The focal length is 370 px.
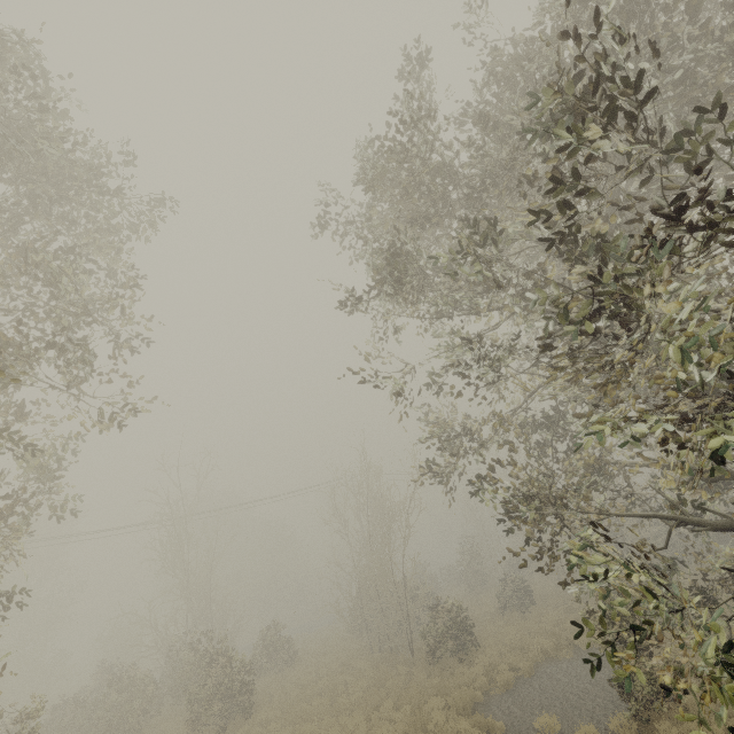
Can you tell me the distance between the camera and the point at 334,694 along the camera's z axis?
16031 millimetres

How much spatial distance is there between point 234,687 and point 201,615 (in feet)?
40.7

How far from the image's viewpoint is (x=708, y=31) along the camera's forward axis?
17.8 feet

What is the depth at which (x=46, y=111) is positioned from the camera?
21.9 ft

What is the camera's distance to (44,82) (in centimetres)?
806

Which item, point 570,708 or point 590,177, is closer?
point 590,177

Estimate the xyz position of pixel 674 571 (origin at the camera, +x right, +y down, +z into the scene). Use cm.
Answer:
(772, 513, 920)

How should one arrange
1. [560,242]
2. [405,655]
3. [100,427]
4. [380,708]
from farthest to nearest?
[405,655], [380,708], [100,427], [560,242]

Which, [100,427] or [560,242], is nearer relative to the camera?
[560,242]

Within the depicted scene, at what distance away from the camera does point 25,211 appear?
8156 mm

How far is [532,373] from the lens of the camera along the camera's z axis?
9430 mm

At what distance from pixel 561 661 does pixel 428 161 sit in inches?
710

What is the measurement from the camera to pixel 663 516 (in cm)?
634

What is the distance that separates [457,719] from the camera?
10797mm

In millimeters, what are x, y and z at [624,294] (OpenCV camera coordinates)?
(2595, -734, 3699)

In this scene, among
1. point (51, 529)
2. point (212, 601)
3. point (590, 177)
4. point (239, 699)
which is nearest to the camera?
point (590, 177)

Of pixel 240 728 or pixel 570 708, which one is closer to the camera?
pixel 570 708

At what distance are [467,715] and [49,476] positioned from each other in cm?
1442

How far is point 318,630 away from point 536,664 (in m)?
24.2

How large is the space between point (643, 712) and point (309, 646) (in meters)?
24.5
